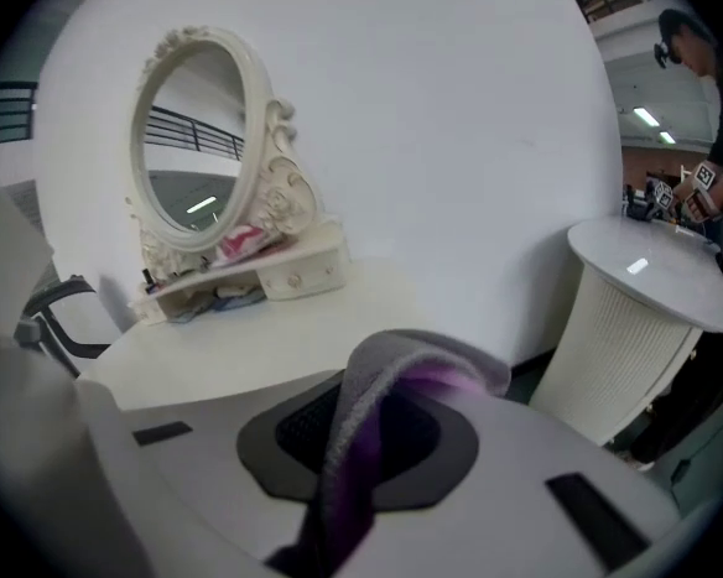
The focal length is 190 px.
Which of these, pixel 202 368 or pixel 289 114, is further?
pixel 289 114

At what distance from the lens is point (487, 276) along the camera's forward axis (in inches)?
20.62

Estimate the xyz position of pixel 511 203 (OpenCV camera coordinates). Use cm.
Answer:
(43.7, -24.3, 42.7)

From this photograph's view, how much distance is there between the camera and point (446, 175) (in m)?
0.400

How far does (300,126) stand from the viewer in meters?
0.341

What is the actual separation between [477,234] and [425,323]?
1.290 ft

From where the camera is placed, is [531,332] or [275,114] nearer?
[275,114]

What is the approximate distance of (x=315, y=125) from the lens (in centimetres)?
34.2

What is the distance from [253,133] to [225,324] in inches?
16.46

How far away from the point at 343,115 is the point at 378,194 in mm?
209

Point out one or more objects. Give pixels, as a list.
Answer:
- cloth [368, 399]

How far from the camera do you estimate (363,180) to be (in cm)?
40.8

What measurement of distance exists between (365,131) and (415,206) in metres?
0.216

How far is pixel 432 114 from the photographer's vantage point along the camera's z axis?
13.04 inches

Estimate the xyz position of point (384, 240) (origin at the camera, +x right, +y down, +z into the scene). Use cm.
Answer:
(6.0, -12.5, 47.4)

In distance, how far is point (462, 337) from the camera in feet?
2.071

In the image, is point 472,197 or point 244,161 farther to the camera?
point 472,197

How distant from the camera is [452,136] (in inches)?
13.99
